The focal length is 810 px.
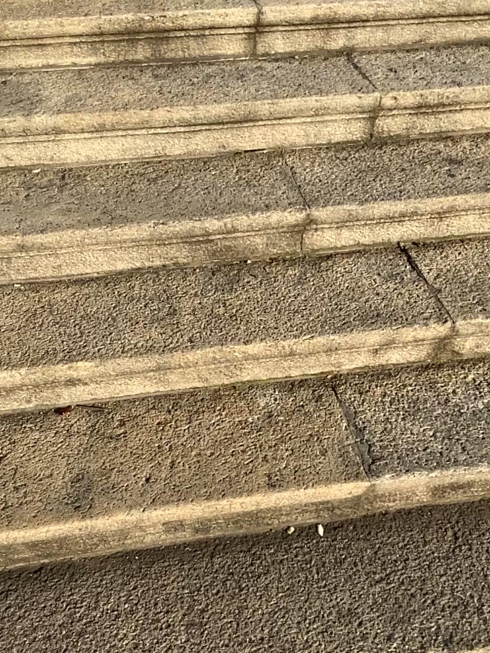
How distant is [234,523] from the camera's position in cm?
157

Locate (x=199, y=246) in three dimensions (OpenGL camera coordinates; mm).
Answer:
(-104, 183, -1903)

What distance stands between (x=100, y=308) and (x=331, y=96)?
0.83 meters

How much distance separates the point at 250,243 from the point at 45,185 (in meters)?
0.52

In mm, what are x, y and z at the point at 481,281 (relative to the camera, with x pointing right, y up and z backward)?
(545, 103, -1892)

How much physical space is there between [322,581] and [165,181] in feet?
3.36

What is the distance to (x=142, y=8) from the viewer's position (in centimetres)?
227

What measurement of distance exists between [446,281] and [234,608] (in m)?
0.89

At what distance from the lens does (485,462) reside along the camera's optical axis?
1.61 meters

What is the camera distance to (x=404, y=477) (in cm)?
158

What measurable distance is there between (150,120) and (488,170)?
85 cm

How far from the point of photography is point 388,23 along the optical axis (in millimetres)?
2291

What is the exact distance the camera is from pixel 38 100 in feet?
6.88

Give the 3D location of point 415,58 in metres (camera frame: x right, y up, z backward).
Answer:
(0.47, 0.73, -2.29)

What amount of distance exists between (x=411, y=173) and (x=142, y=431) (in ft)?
3.06

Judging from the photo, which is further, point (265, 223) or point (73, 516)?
point (265, 223)

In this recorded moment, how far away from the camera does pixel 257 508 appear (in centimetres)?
154

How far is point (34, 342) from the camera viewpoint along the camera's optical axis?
1.71 m

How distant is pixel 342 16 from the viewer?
2273mm
